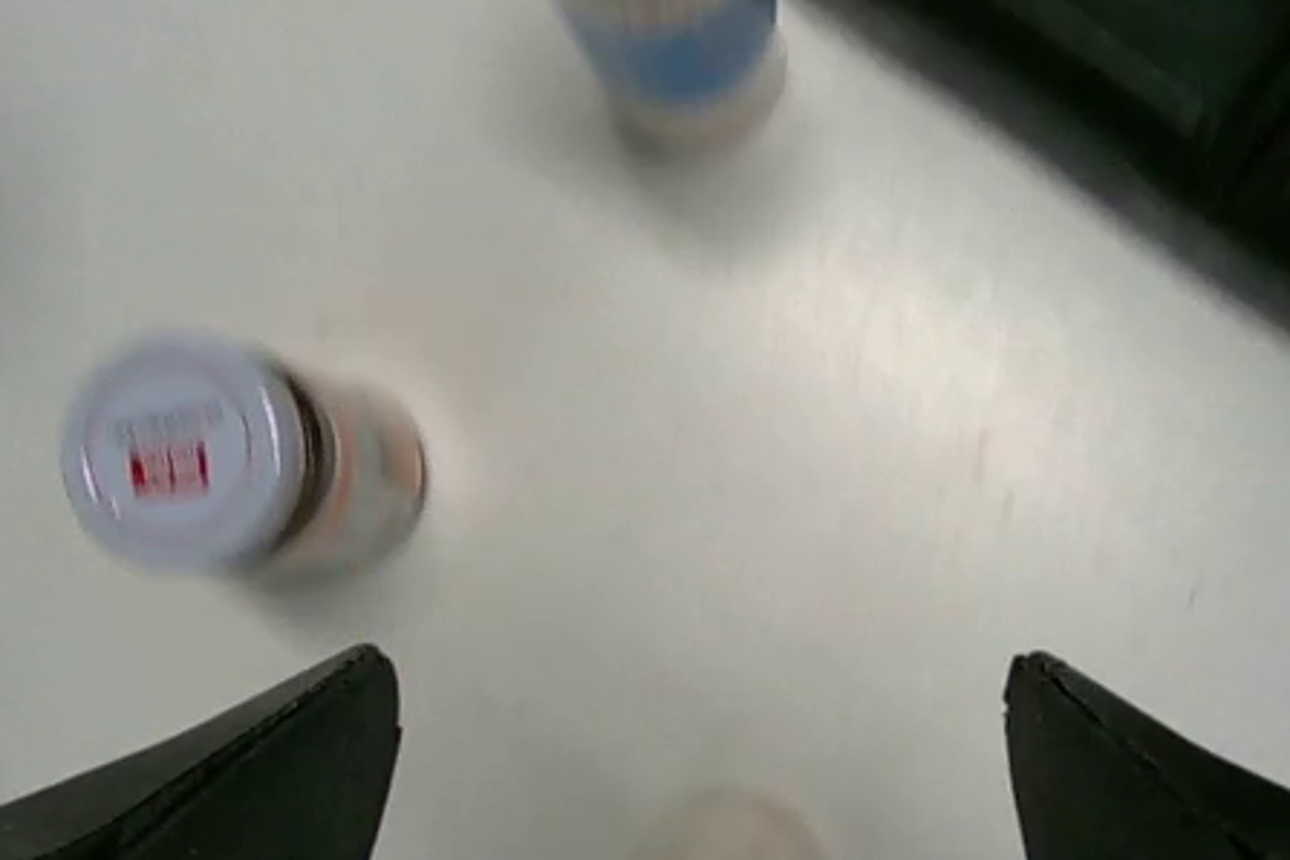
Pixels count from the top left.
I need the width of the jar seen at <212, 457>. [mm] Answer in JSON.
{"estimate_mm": 57}

